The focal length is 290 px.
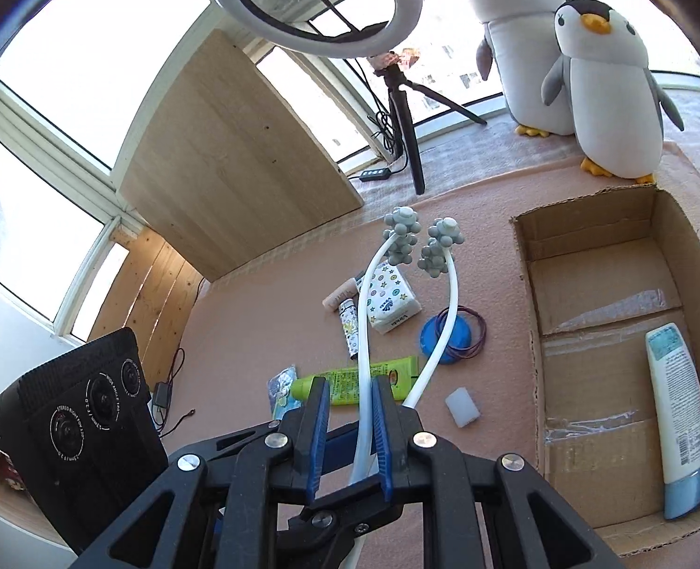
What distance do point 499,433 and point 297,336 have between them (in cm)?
30.0

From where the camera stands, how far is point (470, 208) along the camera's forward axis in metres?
0.333

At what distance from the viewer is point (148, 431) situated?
0.097 metres

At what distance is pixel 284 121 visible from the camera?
1.301 feet

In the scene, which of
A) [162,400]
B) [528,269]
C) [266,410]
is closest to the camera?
[528,269]

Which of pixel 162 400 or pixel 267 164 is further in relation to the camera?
pixel 162 400

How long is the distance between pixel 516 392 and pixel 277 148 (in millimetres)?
472

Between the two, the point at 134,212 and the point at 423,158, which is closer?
the point at 423,158

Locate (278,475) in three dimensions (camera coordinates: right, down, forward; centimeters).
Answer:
(-1.9, 5.0, 6.2)

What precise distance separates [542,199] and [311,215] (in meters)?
0.391

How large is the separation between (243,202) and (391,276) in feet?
1.240

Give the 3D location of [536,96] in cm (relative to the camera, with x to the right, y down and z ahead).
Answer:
(24.3, -25.7, 26.2)

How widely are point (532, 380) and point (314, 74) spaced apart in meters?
0.510

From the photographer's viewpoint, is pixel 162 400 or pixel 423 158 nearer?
pixel 423 158

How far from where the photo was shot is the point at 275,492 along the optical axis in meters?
0.058

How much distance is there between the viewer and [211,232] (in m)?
0.630

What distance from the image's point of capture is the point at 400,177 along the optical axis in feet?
1.538

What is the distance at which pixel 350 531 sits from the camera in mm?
67

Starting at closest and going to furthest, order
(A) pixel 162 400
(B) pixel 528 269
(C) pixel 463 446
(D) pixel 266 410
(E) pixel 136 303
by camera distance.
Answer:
(C) pixel 463 446 → (B) pixel 528 269 → (D) pixel 266 410 → (A) pixel 162 400 → (E) pixel 136 303

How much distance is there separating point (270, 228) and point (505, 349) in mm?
497

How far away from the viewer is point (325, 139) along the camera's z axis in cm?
55.6

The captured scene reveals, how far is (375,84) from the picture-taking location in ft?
1.392

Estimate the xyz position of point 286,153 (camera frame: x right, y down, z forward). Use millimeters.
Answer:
(-105, -220, 442)
